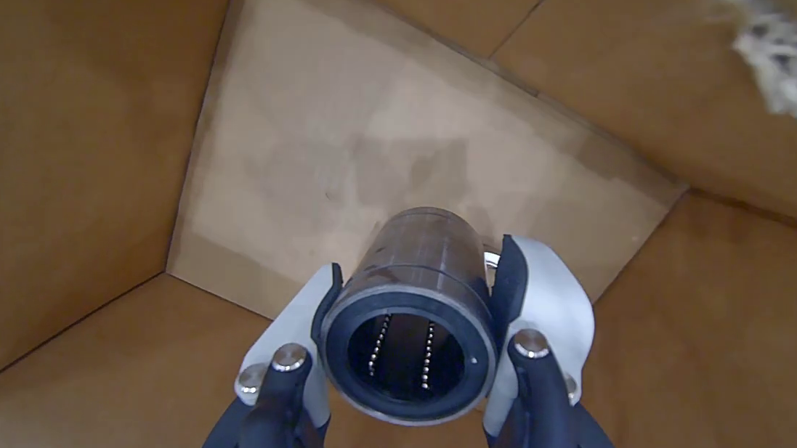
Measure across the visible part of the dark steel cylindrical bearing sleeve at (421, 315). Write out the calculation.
Physical span ≈ 4.8 cm
Endpoints: (319, 326), (489, 309)
Span in pixels = √((489 − 319)² + (326 − 309)²) = 171 px
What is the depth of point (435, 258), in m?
0.11
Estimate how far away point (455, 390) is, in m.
0.10
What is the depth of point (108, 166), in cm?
16.4
